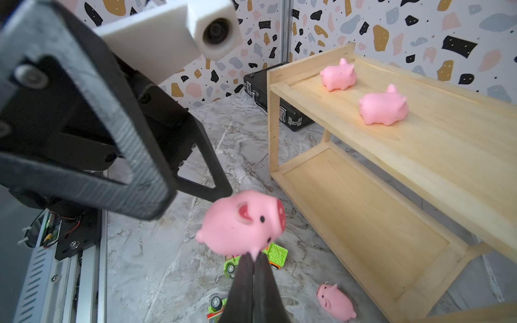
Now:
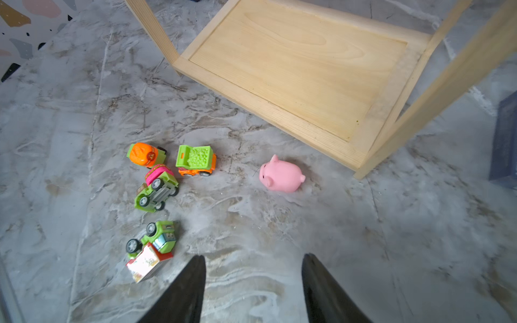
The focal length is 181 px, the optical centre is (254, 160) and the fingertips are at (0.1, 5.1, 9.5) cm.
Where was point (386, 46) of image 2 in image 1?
[432, 237]
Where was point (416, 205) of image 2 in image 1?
out of view
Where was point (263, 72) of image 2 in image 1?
[335, 211]
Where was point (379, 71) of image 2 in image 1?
[424, 254]
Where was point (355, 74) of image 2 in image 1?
[405, 247]
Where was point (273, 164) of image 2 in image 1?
[333, 290]
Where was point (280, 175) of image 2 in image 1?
[337, 303]
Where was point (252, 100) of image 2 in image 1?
[324, 229]
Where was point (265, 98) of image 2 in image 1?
[334, 232]
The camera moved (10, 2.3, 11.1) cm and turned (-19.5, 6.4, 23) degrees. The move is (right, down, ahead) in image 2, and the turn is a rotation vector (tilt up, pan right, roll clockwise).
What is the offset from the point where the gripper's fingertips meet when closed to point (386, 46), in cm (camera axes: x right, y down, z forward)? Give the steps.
Match in image 1: (432, 237)
Lens distortion: small, but non-square pixels can throw off triangulation
Depth ≈ 21.7 cm
Right of the camera ≈ 15.8 cm
Down from the camera ≈ -12.7 cm
Offset = (right, down, depth) − fingertips = (15.8, -12.7, 21.7) − (0.1, 5.1, 9.5) = (15.7, -17.8, 12.2) cm
Is that point where the fingertips would close? no
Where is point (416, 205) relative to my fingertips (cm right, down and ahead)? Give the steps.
Match in image 1: out of view, so can't triangulate
Depth ≈ 17.5 cm
Right of the camera ≈ 15.6 cm
Down from the camera ≈ 4.1 cm
Offset = (right, down, depth) − fingertips = (15.6, 4.1, 17.5) − (0.1, 5.1, 9.5) = (15.5, -1.0, 8.0) cm
Is that point where the fingertips would close? no
